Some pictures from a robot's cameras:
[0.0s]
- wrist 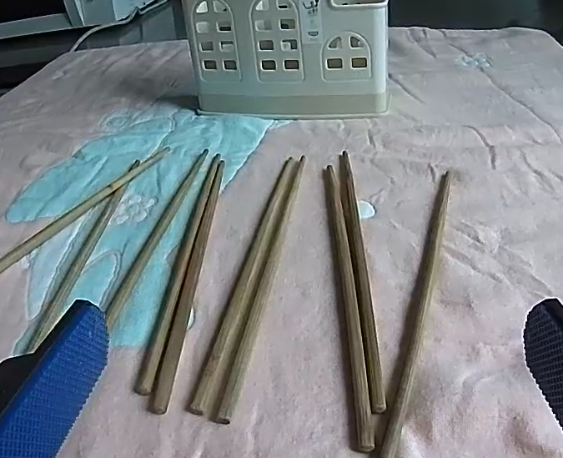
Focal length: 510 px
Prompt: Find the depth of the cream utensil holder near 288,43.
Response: roughly 0.440 metres

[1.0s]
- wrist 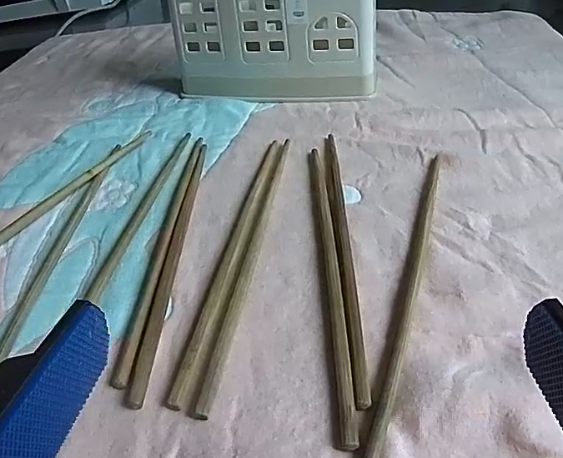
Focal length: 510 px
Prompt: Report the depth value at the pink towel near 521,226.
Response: roughly 0.295 metres

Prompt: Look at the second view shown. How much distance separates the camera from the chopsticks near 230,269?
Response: roughly 0.294 metres

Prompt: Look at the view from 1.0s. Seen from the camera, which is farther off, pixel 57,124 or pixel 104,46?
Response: pixel 104,46

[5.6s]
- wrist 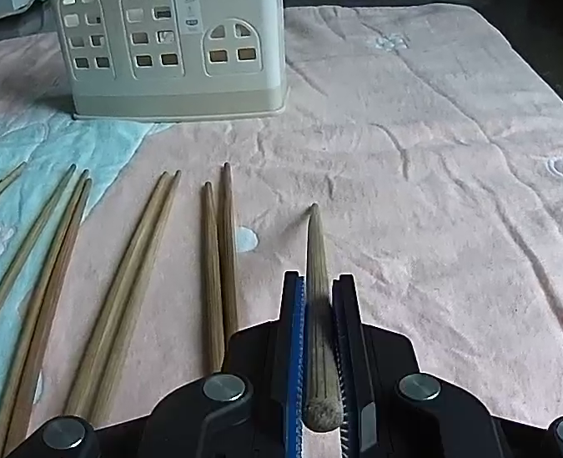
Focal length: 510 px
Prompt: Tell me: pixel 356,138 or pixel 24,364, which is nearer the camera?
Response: pixel 24,364

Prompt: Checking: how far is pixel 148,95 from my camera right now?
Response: roughly 0.401 metres

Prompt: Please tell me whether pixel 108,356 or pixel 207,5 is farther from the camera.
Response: pixel 207,5

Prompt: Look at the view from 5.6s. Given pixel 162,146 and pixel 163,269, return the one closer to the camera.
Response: pixel 163,269

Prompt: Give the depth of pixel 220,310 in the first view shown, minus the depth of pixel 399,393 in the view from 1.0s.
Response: 0.073 metres

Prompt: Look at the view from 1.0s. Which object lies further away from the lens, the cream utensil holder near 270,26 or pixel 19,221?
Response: the cream utensil holder near 270,26

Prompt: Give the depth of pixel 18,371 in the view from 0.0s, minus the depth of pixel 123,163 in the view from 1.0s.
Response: -0.318 metres

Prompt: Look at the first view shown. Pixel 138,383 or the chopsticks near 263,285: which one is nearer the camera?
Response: pixel 138,383

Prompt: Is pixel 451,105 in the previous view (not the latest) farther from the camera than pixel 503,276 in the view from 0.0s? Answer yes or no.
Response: yes

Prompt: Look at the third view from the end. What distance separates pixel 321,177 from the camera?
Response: roughly 0.391 metres

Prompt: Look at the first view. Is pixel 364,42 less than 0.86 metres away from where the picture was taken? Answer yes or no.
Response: yes

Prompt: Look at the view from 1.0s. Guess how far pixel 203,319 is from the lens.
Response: roughly 0.258 metres

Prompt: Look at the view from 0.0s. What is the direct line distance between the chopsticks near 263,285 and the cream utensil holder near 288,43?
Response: roughly 0.246 metres

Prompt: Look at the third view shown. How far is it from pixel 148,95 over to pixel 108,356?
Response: roughly 0.239 metres

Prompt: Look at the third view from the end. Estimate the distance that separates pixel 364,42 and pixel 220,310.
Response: roughly 0.273 metres

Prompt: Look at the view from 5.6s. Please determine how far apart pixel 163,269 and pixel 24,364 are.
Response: roughly 0.094 metres

